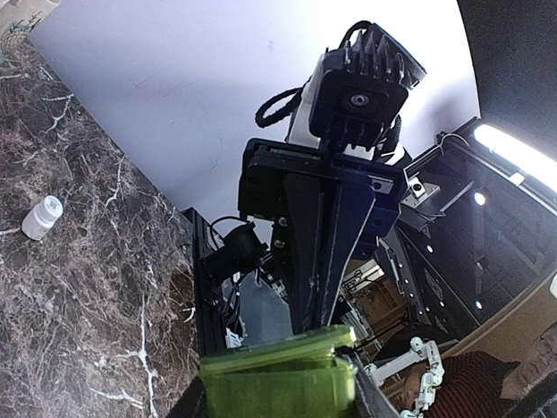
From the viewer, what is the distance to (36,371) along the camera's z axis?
18.0 cm

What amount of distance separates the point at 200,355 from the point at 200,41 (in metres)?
0.609

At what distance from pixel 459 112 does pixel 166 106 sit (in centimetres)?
84.3

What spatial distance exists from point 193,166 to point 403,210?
61.6 cm

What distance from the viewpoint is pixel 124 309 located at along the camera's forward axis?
34.3cm

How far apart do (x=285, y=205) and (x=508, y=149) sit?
2.431 feet

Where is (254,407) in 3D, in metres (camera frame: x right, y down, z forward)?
(-0.006, 0.047, 0.062)

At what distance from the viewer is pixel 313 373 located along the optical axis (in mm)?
65

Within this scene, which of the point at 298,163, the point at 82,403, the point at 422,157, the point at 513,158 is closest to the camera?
the point at 298,163

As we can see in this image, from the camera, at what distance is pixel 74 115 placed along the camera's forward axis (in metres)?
0.468

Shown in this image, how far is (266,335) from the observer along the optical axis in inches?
28.24

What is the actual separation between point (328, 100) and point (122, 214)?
0.448 meters

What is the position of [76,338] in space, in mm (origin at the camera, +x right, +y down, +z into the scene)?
(-205, 132, 246)

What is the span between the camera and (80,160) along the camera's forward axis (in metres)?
0.426

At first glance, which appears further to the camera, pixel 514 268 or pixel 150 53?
pixel 514 268

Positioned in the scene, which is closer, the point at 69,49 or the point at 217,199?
the point at 69,49

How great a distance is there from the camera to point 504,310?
6.254ft

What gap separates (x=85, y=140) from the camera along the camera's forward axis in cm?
46.5

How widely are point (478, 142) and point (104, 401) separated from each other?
0.940 m

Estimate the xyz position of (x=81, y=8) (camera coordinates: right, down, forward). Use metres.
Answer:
(-0.420, -0.432, 0.466)

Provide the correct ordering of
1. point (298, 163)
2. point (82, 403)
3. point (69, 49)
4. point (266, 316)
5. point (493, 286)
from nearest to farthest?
point (298, 163) → point (82, 403) → point (69, 49) → point (266, 316) → point (493, 286)

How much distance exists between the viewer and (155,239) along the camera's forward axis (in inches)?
20.44

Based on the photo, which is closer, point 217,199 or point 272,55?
point 272,55
